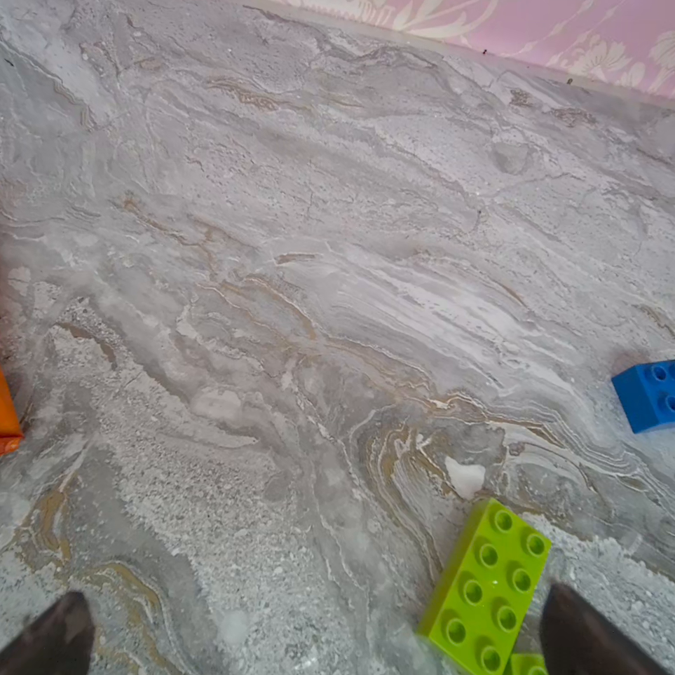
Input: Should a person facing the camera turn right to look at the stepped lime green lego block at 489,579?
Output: No.
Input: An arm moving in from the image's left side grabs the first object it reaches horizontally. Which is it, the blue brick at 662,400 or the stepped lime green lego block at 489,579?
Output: The stepped lime green lego block.
